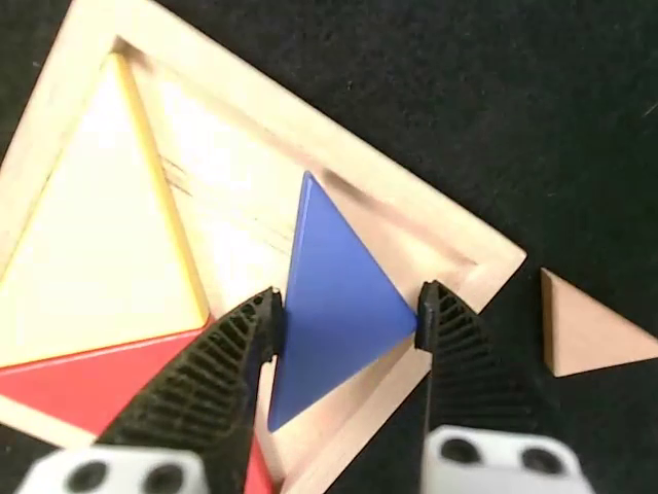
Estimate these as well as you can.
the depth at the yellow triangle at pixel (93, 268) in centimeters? 12.4 cm
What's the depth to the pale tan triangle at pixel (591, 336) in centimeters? 13.6 cm
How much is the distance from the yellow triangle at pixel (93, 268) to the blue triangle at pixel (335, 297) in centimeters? 6.4 cm
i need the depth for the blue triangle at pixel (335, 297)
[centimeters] 12.1 cm
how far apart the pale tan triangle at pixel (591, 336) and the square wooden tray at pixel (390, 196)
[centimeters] 7.4 cm
